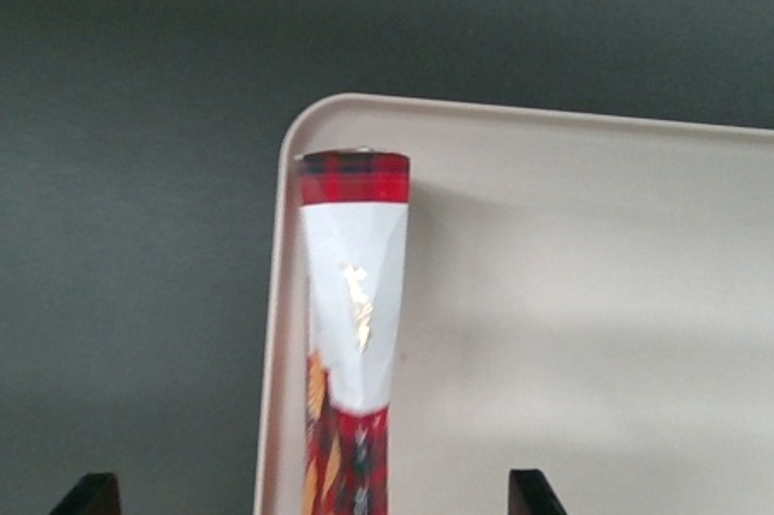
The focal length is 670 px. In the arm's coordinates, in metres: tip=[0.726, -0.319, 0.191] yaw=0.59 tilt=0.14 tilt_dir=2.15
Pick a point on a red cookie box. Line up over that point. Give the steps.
Red cookie box: at (354, 359)
Going straight down, the gripper lands at: (323, 406)
Gap right in the picture ≈ 0.011 m
Gap up in the picture ≈ 0.017 m
Picture right, in the arm's axes = (cos(yaw), sin(yaw)) = (cos(0.59), sin(0.59)) = (0.831, 0.556)
Picture up, in the arm's axes = (-sin(yaw), cos(yaw)) = (-0.556, 0.831)
Move = gap right × picture right + gap up × picture up = 0.011 × (0.831, 0.556) + 0.017 × (-0.556, 0.831) = (0.000, 0.020) m
New position = tip + move = (0.726, -0.319) + (0.000, 0.020) = (0.726, -0.299) m
Length of the move = √(0.000² + 0.020²) = 0.02000 m
Lined up already (within 0.02 m)? 0.02000 ≥ 0.02, so no
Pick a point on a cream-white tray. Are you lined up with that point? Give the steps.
Cream-white tray: at (628, 359)
Going straight down, the gripper lands at: (323, 406)
Gap right in the picture ≈ 0.150 m
Gap up in the picture ≈ -0.002 m
Picture right, in the arm's axes = (cos(yaw), sin(yaw)) = (cos(0.59), sin(0.59)) = (0.831, 0.556)
Picture up, in the arm's axes = (-sin(yaw), cos(yaw)) = (-0.556, 0.831)
Move = gap right × picture right + gap up × picture up = 0.150 × (0.831, 0.556) + (-0.002) × (-0.556, 0.831) = (0.126, 0.082) m
New position = tip + move = (0.726, -0.319) + (0.126, 0.082) = (0.852, -0.237) m
Length of the move = √(0.126² + 0.082²) = 0.150 m
Lined up (within 0.02 m)? 0.150 ≥ 0.02, so no
